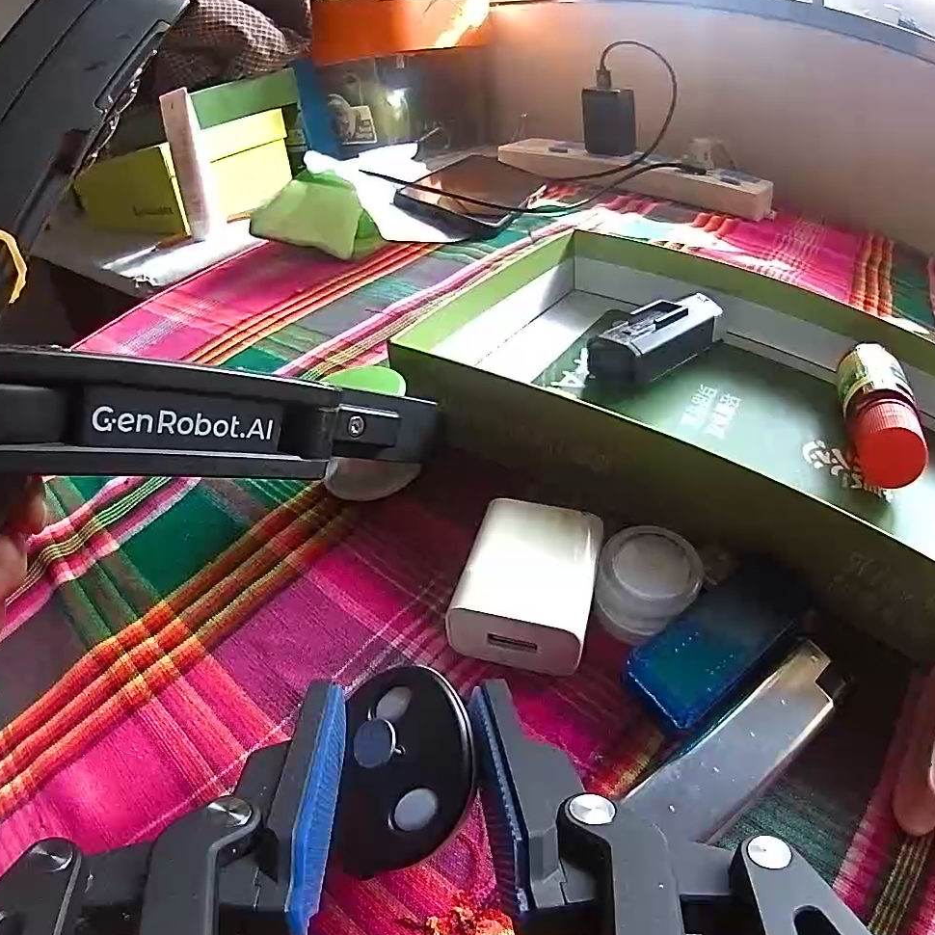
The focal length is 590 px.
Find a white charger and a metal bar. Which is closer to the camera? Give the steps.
White charger: pixel (526, 583), depth ≈ 13.8 cm
Metal bar: pixel (743, 761), depth ≈ 10.8 cm
Compare the depths: 10.8 < 13.8
Answer: metal bar
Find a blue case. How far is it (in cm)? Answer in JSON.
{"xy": [714, 660], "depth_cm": 12.4}
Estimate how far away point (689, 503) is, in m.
0.15
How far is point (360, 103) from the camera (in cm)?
52.9
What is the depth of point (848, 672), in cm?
12.5
